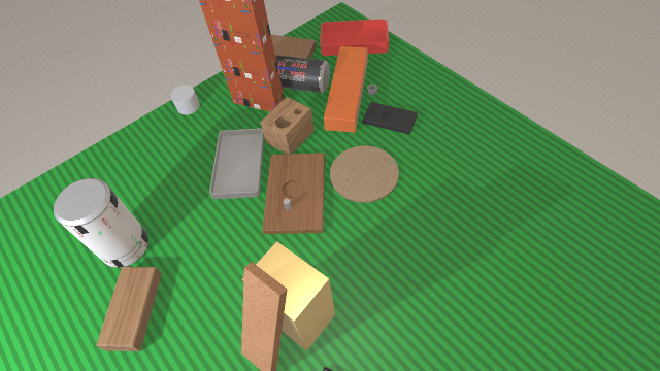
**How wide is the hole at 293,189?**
1.2 inches

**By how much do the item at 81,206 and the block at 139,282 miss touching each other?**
0.4 inches

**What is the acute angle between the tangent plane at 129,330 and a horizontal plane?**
0°

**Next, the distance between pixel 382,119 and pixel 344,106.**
2.5 inches

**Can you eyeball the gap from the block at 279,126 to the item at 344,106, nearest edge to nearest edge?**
0.7 inches

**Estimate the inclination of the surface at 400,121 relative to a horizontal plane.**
1°

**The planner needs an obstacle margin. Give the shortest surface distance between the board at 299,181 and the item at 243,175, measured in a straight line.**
0.5 inches

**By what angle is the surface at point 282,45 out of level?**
0°

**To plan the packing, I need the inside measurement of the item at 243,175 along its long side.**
4.7 inches

